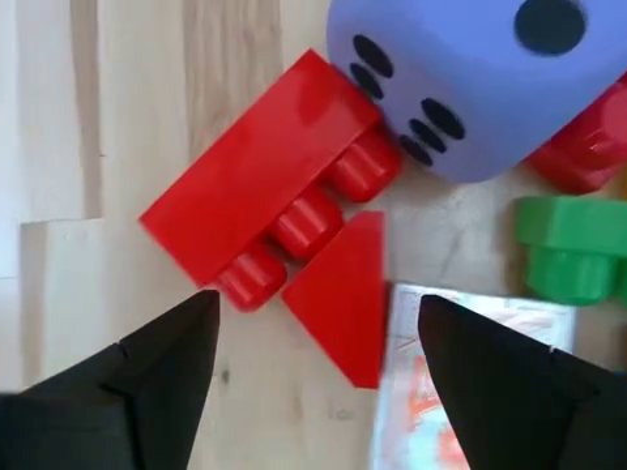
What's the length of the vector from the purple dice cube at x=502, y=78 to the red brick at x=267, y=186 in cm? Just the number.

8.4

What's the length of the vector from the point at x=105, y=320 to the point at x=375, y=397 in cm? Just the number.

12.7

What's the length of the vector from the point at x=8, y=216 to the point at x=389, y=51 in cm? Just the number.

19.0

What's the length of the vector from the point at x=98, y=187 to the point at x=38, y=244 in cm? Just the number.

4.1

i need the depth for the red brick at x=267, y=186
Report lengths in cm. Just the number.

16.1

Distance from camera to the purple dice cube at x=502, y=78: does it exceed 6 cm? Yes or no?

yes

